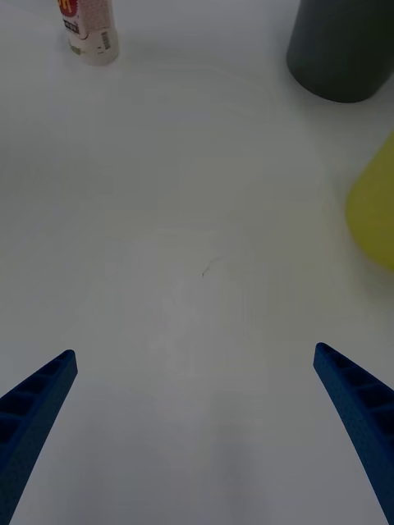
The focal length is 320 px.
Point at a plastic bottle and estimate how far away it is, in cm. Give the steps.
Position in the image: (89, 29)
Edge pixels: (67, 35), (113, 26)
Span in pixels = √((113 − 67)² + (35 − 26)²) = 47 px
True span ≈ 6.0 cm
Distance = focal length × true span ÷ span in pixels = 320 × 6.0 ÷ 47 = 40.9 cm
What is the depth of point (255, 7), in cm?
53.1
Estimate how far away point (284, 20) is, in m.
0.528
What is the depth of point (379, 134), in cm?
45.9
